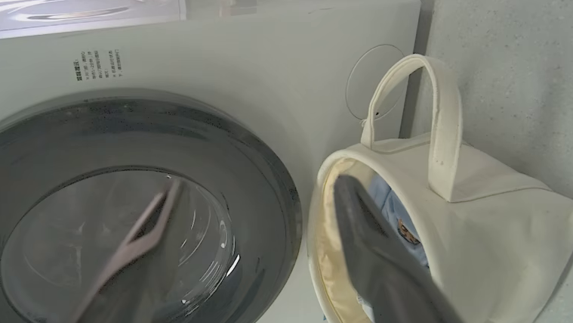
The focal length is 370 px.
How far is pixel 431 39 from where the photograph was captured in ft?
1.808

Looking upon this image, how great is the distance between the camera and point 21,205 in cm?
38.7

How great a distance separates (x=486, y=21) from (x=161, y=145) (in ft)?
1.403

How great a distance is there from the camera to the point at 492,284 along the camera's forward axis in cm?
39.1

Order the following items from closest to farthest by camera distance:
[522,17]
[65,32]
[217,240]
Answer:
[65,32]
[522,17]
[217,240]

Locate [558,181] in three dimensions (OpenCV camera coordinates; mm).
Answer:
(309, 23, 439)

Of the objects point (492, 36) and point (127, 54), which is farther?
point (492, 36)

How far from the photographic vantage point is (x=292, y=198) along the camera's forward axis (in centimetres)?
52.1

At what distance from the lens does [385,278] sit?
79 mm

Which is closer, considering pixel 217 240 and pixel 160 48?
pixel 160 48

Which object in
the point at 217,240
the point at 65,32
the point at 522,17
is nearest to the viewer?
the point at 65,32

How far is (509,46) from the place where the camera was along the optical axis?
0.451 m

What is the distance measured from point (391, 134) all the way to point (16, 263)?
55.8cm

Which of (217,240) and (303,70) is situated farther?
(217,240)

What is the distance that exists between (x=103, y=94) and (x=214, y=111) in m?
0.121

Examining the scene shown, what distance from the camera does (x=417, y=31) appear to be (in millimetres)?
569

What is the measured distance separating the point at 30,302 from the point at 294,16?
1.671 ft

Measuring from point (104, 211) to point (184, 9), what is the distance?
287 mm

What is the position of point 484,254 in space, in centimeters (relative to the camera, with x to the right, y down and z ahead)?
(18.9, 8.9, 37.4)

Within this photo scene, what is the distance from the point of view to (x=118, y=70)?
37.9cm

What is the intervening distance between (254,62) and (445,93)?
0.219m

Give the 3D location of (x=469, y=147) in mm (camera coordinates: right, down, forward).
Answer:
(219, -18, 461)

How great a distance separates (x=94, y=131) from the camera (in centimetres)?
35.9
